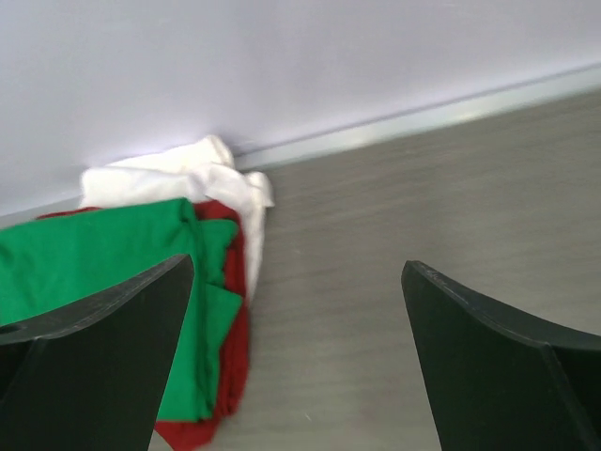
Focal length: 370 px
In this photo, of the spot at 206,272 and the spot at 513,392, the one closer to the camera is the spot at 513,392.
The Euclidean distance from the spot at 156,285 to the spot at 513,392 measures 9.8 cm.
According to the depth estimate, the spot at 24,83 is 31.6 cm from the camera.
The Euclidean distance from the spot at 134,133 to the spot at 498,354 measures 40.8 cm.
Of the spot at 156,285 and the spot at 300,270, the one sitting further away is the spot at 300,270.
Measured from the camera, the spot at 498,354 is 7.8 cm away.
